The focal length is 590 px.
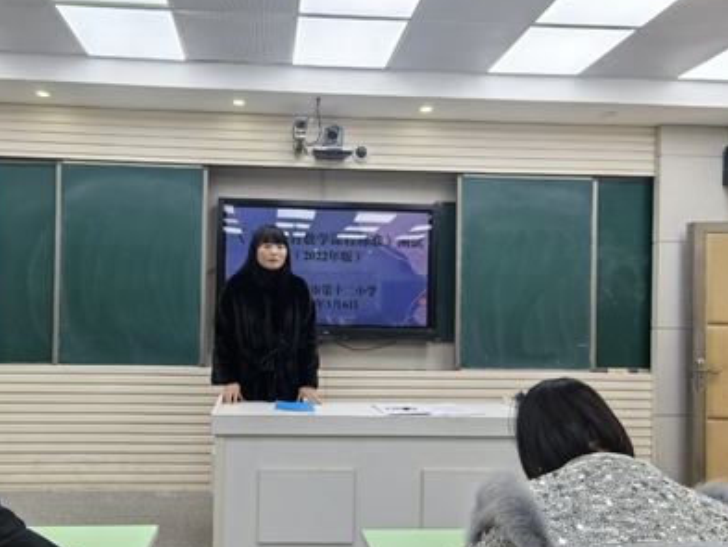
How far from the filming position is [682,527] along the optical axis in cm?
106

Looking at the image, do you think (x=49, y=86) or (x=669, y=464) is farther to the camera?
(x=669, y=464)

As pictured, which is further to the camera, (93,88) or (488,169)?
(488,169)

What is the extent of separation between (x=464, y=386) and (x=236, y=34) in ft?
9.09

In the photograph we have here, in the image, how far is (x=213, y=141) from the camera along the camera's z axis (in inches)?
163

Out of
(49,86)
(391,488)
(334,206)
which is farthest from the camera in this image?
(334,206)

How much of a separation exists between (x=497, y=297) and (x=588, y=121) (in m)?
1.40

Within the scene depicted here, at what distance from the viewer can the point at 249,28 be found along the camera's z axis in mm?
3222

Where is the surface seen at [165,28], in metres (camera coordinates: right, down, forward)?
(-1.11, -1.35, 3.24)

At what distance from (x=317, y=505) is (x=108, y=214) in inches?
104

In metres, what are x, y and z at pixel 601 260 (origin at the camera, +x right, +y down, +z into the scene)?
(1.72, -0.08, 4.54)

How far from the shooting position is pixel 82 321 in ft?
12.8

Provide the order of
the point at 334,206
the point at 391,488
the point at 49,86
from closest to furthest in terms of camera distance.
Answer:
the point at 391,488, the point at 49,86, the point at 334,206

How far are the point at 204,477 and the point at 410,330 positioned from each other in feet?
5.91

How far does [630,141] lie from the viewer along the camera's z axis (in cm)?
457

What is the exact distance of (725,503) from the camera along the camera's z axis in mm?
1254

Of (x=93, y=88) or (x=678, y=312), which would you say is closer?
(x=93, y=88)

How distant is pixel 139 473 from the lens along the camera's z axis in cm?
390

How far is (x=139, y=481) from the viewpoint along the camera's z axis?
389 centimetres

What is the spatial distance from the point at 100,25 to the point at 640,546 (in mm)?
3384

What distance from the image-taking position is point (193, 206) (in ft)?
13.4

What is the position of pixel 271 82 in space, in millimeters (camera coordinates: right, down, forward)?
(-593, -1195, 3721)

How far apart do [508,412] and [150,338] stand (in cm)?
250
